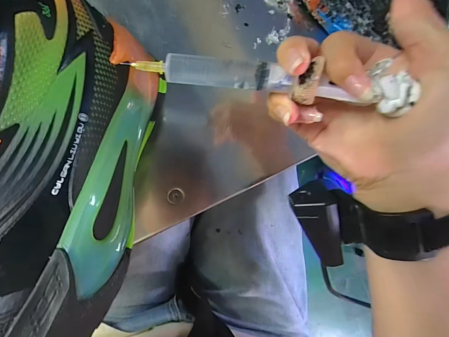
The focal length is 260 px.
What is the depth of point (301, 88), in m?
0.146
